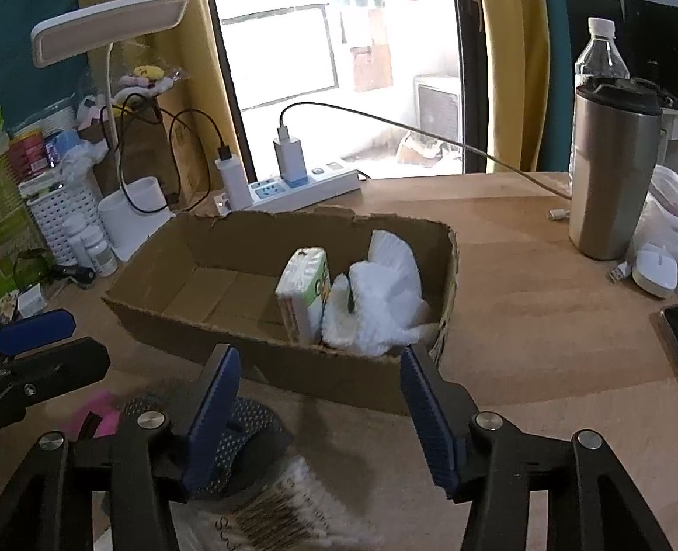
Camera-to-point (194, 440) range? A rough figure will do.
roughly 0.07 m
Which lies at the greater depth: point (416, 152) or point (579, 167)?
point (416, 152)
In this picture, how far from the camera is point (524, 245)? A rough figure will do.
roughly 0.33 m
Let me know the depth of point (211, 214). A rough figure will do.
roughly 0.48 m
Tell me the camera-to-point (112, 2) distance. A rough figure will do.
roughly 0.19 m
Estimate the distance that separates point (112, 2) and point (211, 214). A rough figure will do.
roughly 0.32 m
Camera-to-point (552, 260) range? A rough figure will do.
roughly 0.30 m
